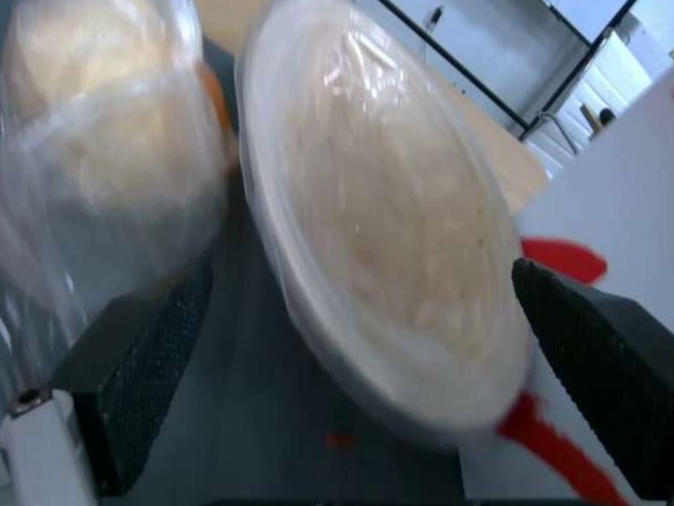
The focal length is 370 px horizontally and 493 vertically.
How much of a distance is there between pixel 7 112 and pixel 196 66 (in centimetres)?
6.8

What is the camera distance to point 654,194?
141 mm

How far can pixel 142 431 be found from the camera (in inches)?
3.22

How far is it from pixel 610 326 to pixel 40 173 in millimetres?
179

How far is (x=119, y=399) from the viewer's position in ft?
0.240

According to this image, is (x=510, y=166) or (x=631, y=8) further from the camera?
(x=631, y=8)

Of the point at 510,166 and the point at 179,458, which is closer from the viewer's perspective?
the point at 179,458

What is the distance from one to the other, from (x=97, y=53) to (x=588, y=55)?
8.809 ft

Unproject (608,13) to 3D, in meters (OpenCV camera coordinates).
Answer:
(1.473, -0.978, 1.978)

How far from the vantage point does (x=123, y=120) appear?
0.442 ft

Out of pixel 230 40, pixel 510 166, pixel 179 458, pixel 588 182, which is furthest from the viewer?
pixel 510 166

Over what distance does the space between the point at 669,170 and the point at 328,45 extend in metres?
0.168

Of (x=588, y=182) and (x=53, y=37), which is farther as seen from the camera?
(x=588, y=182)

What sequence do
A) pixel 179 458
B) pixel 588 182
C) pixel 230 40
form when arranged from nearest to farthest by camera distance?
pixel 179 458 < pixel 588 182 < pixel 230 40

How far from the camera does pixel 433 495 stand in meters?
0.182

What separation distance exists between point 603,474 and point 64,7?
22.9cm

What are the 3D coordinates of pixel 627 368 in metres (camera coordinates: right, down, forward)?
(0.061, 0.018, 0.077)

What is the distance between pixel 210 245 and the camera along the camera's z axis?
17.7cm

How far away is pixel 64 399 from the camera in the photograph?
66mm

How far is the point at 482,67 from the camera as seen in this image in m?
2.369

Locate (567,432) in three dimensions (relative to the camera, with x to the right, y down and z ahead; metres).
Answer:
(0.085, 0.050, 0.136)

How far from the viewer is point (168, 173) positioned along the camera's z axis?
14.4 centimetres

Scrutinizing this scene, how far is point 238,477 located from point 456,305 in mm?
115
